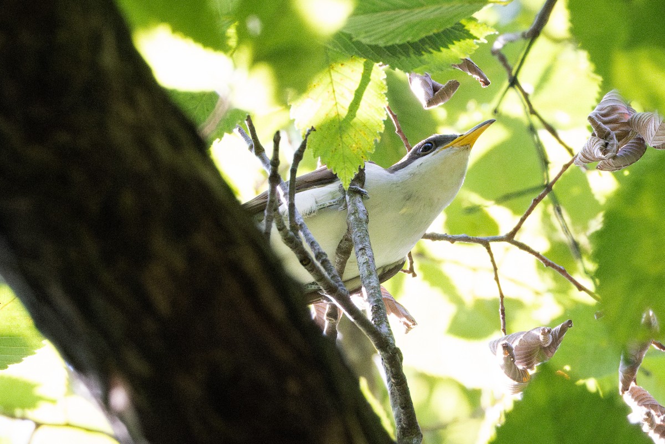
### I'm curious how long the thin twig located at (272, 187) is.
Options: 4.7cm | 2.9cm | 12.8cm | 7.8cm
4.7cm

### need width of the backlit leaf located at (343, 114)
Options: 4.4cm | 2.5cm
4.4cm

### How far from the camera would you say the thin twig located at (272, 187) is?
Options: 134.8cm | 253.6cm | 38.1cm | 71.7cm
38.1cm

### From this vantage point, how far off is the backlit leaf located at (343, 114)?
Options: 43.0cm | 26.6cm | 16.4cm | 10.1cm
43.0cm

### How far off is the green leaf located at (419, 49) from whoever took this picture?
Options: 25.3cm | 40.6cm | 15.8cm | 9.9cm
40.6cm

